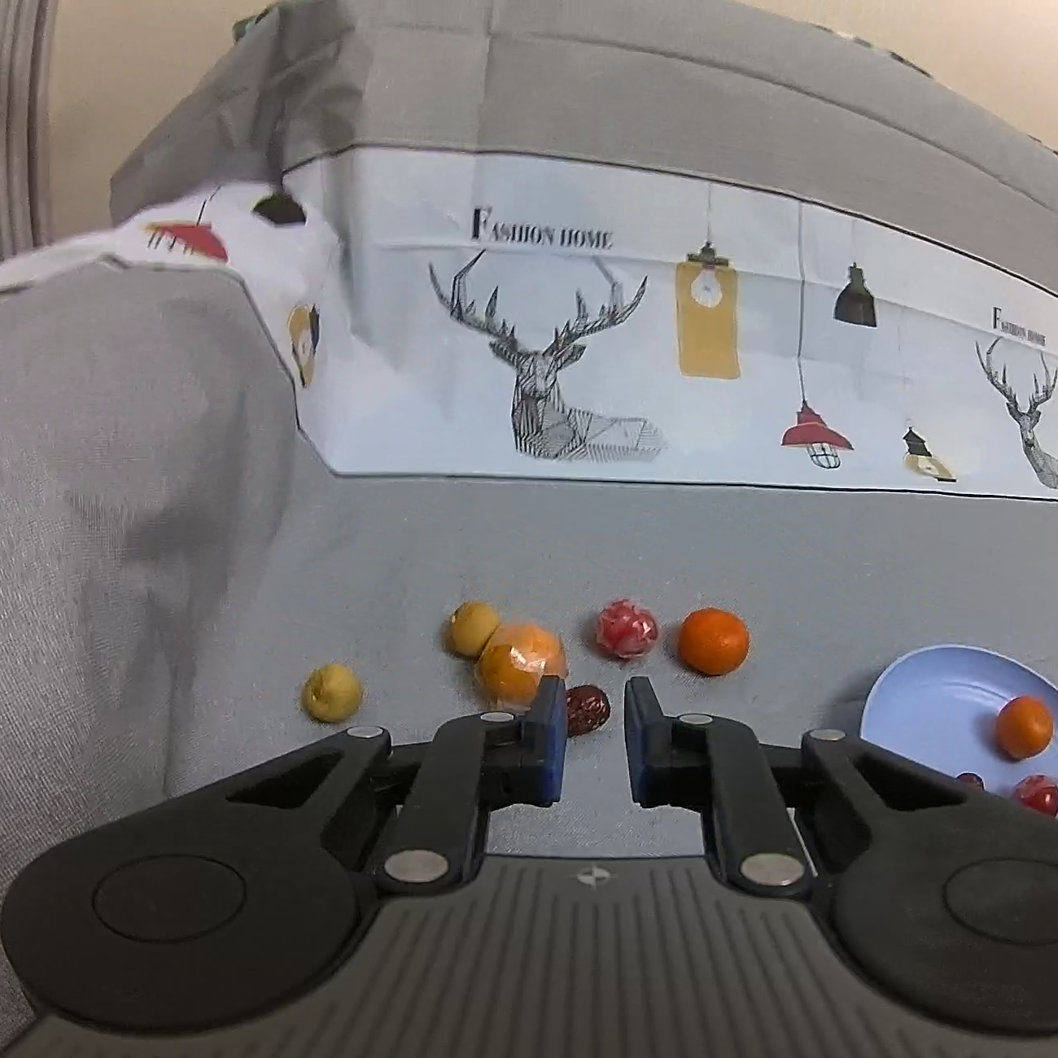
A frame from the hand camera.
The location of the red ball located at (x=627, y=629): how do I move the date located at (x=587, y=708) there, using the camera's left/right, up/down and forward/back?
right: 19 millimetres, up: 31 millimetres, forward: 37 millimetres

Does the red ball located at (x=627, y=629) span less than 50 millimetres in width?
yep

Does the mandarin located at (x=713, y=640) have a width smaller than 80 millimetres?
yep

In which horizontal direction must the mandarin located at (x=713, y=640) be translated to be centred in the frame?
left

